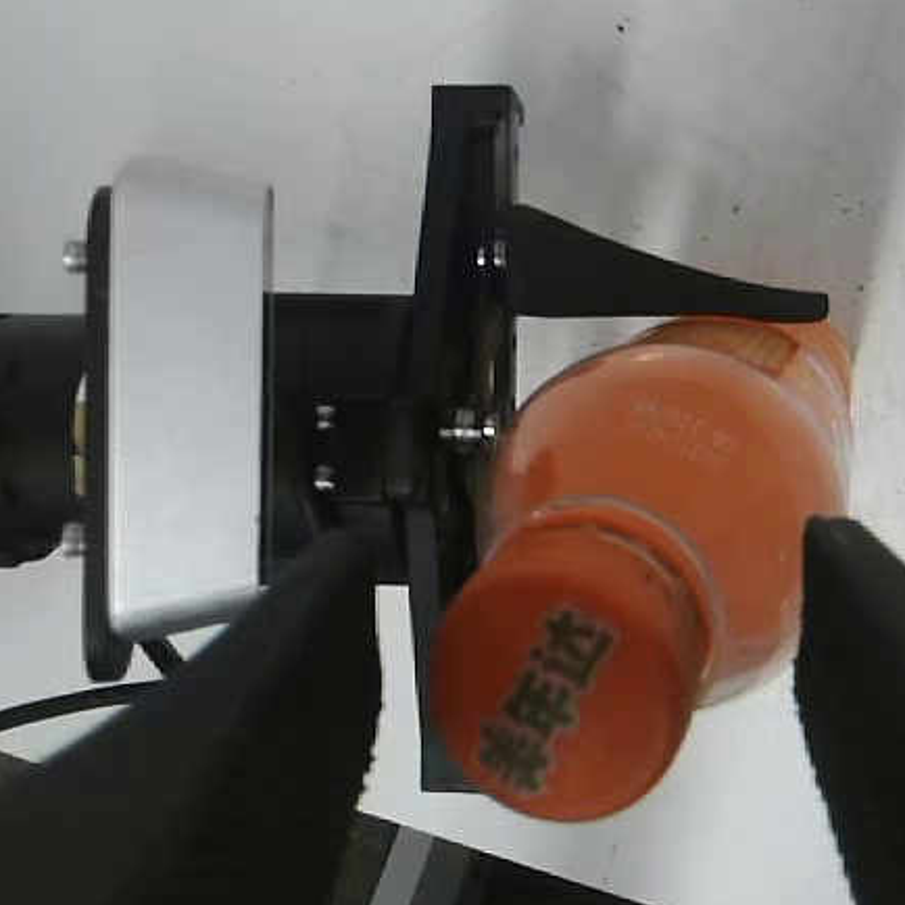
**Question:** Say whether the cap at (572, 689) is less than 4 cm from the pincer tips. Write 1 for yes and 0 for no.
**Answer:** 1

